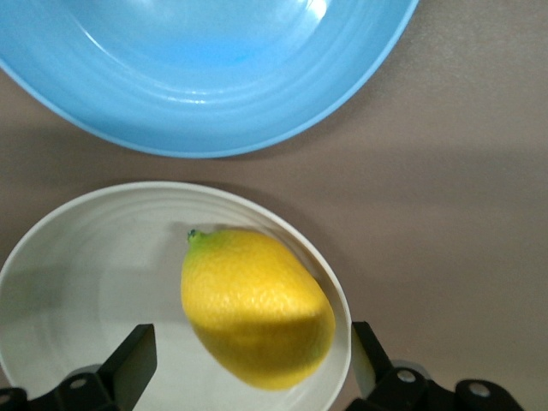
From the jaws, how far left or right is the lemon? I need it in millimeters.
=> 3 right
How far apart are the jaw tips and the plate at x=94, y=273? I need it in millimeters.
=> 101
